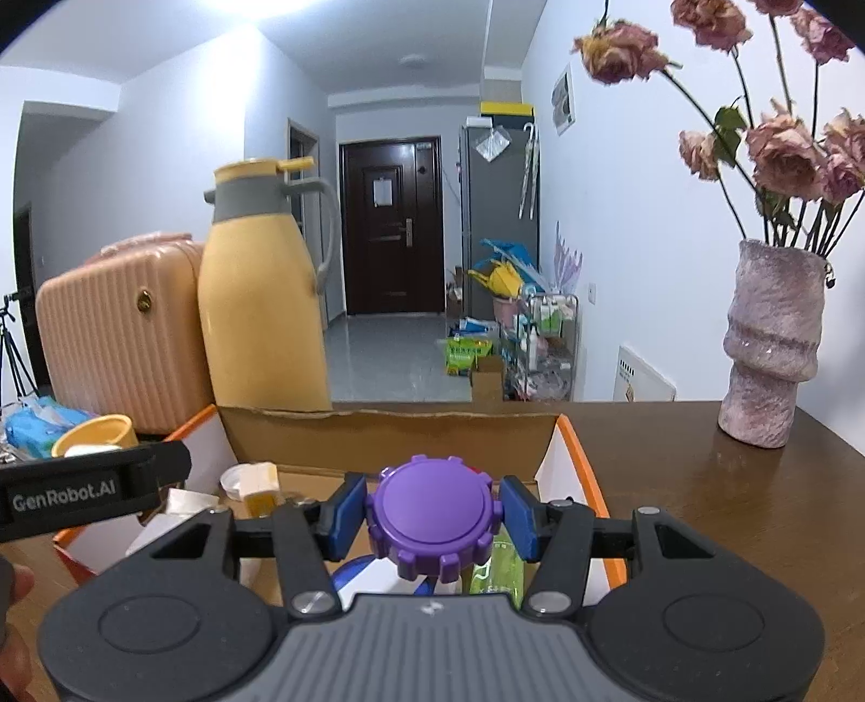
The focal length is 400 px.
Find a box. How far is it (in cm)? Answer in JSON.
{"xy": [487, 371], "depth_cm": 204.6}
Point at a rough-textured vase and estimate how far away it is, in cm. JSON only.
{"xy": [776, 310], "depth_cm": 30.7}
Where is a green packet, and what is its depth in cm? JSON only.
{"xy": [503, 574], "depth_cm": 21.4}
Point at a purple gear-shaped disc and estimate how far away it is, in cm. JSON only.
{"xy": [433, 515], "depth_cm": 12.4}
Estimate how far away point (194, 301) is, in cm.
38.2
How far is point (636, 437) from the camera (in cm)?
41.4
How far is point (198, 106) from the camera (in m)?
1.930
